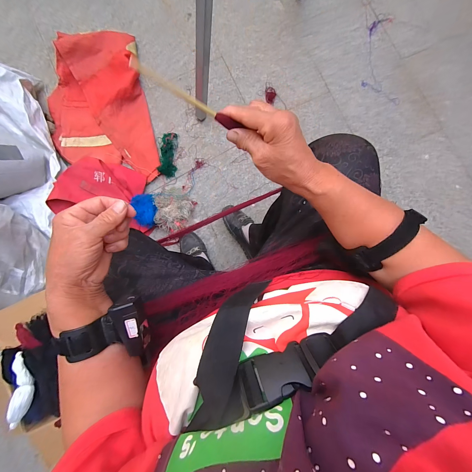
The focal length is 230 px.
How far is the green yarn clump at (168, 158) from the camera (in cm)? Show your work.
Edge pixels: (168, 132), (167, 178)
Real size ~ 16.7 cm
Size in the image = sqrt((168 - 167)**2 + (178 - 132)**2) = 46 px
Depth = focal length * real size / size in the image = 230 * 16.7 / 46 = 83.5 cm
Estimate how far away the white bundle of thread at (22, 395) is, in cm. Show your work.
Edge pixels: (21, 351), (12, 429)
Real size ~ 18.2 cm
Size in the image = sqrt((21 - 12)**2 + (429 - 351)**2) = 79 px
Depth = focal length * real size / size in the image = 230 * 18.2 / 79 = 53.0 cm
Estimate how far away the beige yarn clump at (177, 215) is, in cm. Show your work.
Edge pixels: (155, 204), (196, 204)
Real size ~ 14.1 cm
Size in the image = 196 - 155 = 41 px
Depth = focal length * real size / size in the image = 230 * 14.1 / 41 = 79.1 cm
